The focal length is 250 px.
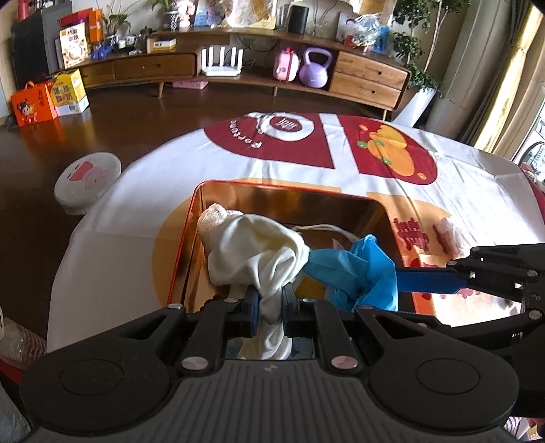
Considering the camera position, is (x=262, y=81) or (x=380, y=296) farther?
(x=262, y=81)

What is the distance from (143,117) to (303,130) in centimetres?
132.1

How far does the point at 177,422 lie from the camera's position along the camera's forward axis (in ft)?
0.12

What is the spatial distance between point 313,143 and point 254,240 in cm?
29.6

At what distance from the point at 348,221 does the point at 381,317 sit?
195mm

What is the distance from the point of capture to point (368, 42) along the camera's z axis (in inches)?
49.53

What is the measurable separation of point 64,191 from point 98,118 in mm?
968

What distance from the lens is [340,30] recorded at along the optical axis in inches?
53.08

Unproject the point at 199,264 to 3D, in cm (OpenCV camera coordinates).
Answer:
(-6.5, 3.4, 22.7)

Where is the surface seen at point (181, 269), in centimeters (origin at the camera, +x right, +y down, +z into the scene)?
(-6.5, 3.1, 17.8)

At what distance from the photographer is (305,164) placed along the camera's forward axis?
14.47 inches

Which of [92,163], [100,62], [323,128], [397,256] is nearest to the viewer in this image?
[397,256]

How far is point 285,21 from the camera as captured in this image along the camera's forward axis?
130.7 cm

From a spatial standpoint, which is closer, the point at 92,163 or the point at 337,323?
the point at 337,323

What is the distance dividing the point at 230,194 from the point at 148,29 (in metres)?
1.82

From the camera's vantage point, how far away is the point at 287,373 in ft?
0.18

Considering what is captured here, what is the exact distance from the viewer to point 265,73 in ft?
4.97

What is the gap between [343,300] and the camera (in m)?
0.17

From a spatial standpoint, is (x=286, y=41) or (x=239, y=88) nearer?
(x=286, y=41)

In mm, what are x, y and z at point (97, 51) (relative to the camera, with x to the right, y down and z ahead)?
(-1212, -1238, 1158)

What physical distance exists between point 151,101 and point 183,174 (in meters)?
1.53

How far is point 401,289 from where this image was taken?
0.17 metres

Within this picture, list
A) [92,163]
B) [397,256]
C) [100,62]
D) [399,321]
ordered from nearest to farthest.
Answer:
[399,321] → [397,256] → [92,163] → [100,62]
